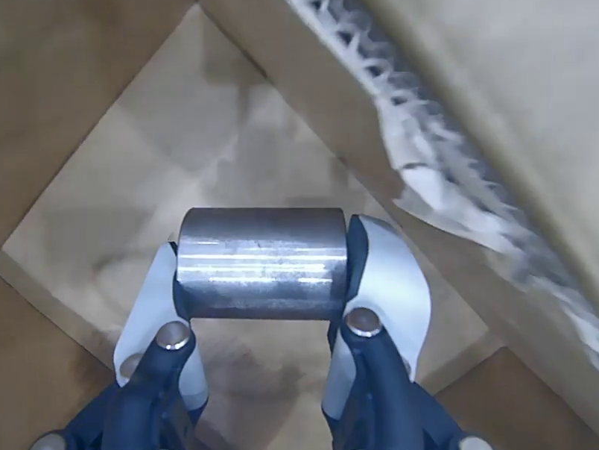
**Question:** Ignore everything else; how wide is the short grey metal cylinder? Tell me briefly.
**Answer:** Just about 35 millimeters.

**Question:** Can u tell how long the short grey metal cylinder is
Tell me briefly.
**Answer:** It's 51 millimeters long.

**Question:** Find the depth of the short grey metal cylinder. Tell me briefly.
**Answer:** I'd say 109 millimeters.

